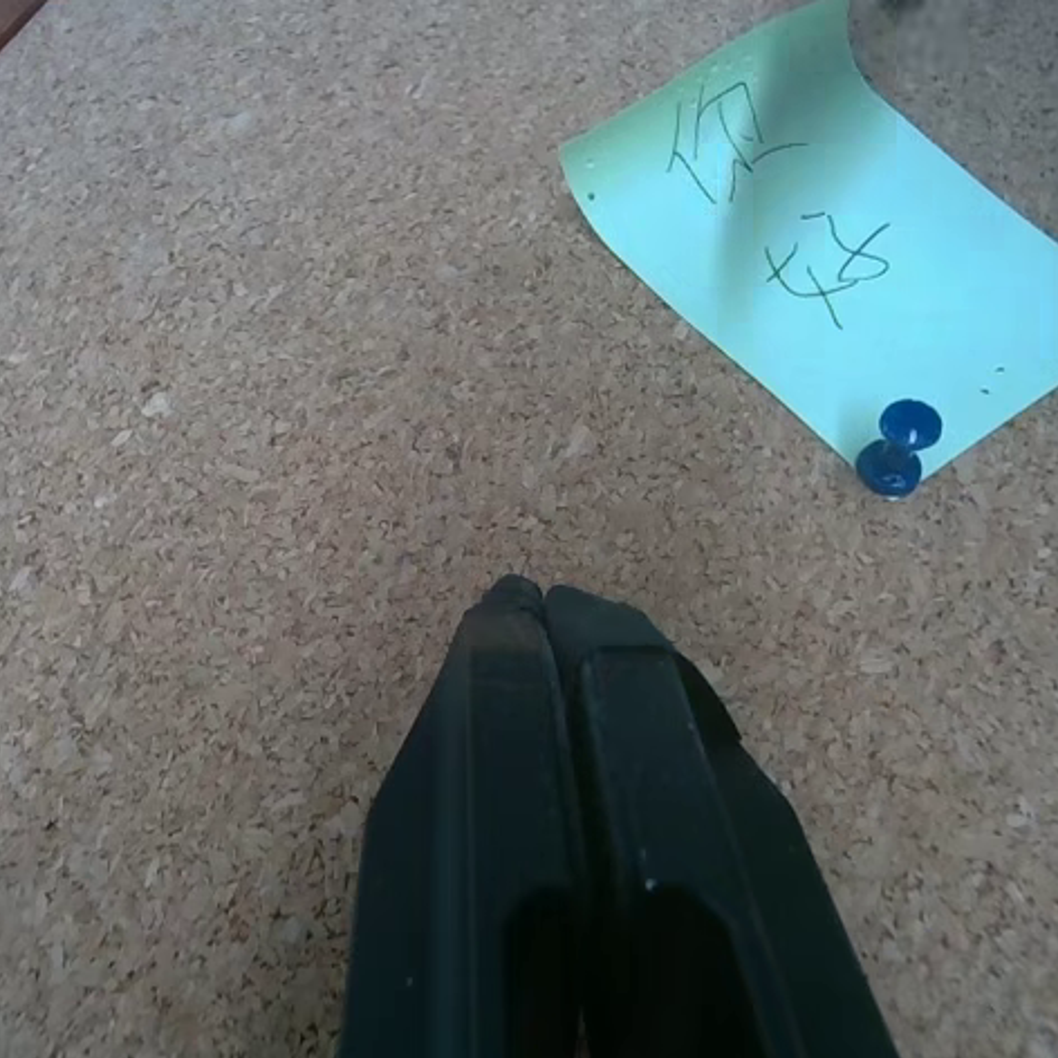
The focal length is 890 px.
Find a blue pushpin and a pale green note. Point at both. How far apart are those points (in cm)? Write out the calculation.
Blue pushpin: at (911, 424), depth: about 11.0 cm
Pale green note: at (783, 207), depth: about 13.9 cm
Gap across the image: about 3.9 cm
Depth gap = 13.9 - 11.0 = 2.9 cm
Distance = sqrt(gap across the image^2 + depth gap^2) = sqrt(3.9^2 + 2.9^2) = 4.9 cm
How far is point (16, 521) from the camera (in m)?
0.123
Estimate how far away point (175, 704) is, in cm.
10.7
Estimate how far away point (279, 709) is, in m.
0.106
